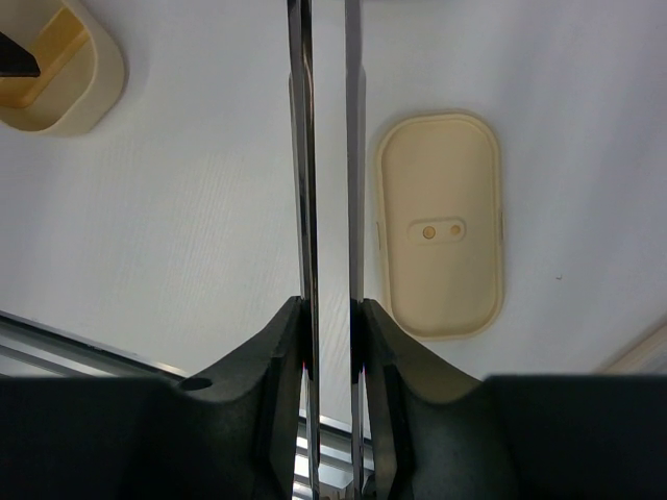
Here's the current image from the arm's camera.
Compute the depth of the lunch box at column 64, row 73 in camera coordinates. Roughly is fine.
roughly 33 cm
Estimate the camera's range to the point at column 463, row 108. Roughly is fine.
roughly 32 cm
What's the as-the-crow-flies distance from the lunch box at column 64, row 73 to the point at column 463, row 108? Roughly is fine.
roughly 33 cm
